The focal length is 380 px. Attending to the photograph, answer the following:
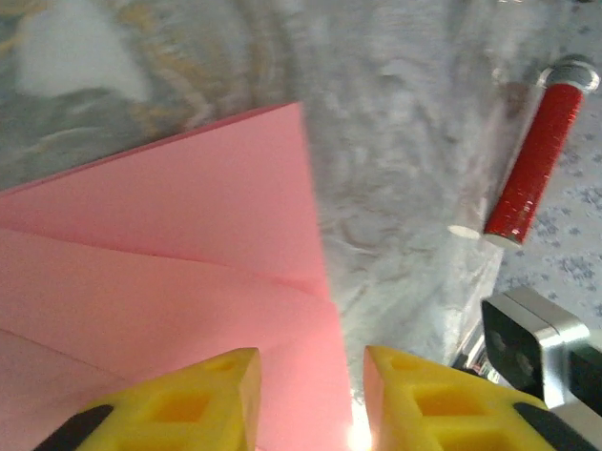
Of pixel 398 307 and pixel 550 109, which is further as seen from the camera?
pixel 550 109

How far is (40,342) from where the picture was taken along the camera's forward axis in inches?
2.82

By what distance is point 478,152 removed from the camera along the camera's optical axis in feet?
0.957

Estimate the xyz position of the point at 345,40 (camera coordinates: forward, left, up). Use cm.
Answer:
(12.2, -1.5, 6.1)

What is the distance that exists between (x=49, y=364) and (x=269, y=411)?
3.58 inches

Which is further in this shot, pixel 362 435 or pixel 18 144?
pixel 362 435

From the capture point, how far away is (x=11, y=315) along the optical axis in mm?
67

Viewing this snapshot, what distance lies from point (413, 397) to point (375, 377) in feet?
0.044

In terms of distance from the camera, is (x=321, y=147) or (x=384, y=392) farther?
(x=321, y=147)

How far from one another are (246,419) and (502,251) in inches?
22.29

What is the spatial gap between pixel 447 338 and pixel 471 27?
30.7cm

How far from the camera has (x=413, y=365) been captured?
0.255 ft

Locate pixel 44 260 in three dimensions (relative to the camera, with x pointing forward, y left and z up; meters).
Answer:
(0.068, 0.047, -0.006)

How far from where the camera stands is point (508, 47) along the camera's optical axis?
0.282 metres

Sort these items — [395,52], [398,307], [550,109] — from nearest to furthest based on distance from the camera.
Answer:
[395,52], [398,307], [550,109]

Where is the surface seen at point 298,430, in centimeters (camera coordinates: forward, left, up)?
(16.7, 0.1, -9.2)

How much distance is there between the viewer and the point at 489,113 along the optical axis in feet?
0.949

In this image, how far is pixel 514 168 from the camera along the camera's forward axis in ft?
1.305

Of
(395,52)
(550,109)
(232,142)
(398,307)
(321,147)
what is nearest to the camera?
(232,142)

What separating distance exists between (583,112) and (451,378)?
0.651 meters

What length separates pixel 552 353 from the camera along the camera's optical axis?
148 mm

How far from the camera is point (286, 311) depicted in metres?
0.134

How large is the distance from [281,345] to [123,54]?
0.344 ft
